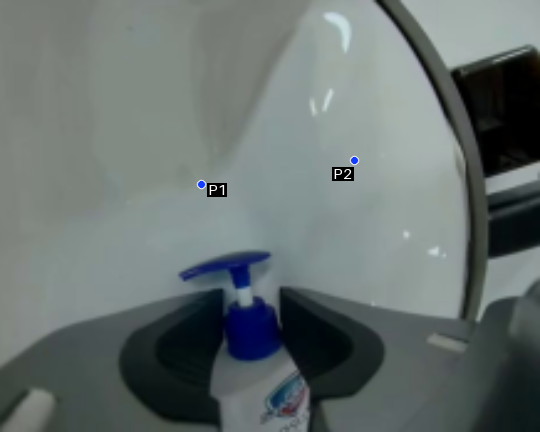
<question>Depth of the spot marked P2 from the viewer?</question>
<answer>0.082m</answer>
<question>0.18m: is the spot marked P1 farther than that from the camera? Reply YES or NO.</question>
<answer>NO</answer>
